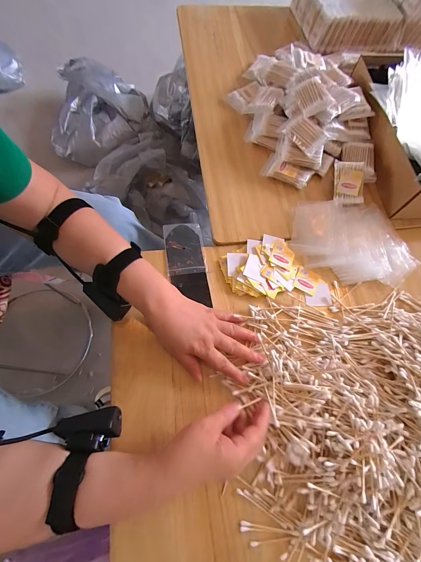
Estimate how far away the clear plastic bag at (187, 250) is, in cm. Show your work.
Edges: (180, 223), (187, 274)
Actual size ~ 8.8 cm
Size in the image = sqrt((187 - 180)**2 + (274 - 223)**2) = 51 px
Focal length ~ 270 px
Distance from the camera = focal length * actual size / size in the image = 270 * 8.8 / 51 = 46.6 cm
